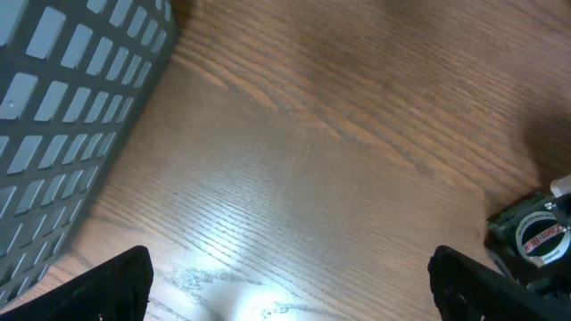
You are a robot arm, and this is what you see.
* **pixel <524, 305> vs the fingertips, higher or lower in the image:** lower
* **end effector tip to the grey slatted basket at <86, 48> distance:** 7.1 inches
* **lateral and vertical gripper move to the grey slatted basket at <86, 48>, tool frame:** left 4.9 inches, up 2.2 inches
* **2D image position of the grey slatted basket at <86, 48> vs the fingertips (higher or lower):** higher
